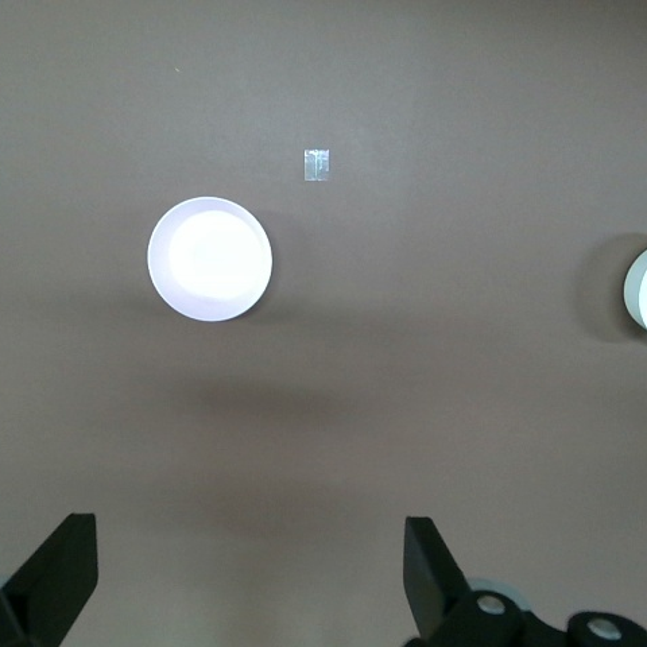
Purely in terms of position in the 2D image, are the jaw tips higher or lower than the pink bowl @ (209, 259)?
lower

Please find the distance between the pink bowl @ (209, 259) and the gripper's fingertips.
15.8 inches

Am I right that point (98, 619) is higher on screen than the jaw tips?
no

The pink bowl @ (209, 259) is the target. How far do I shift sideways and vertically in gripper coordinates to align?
2.7 inches left, then 4.0 inches up

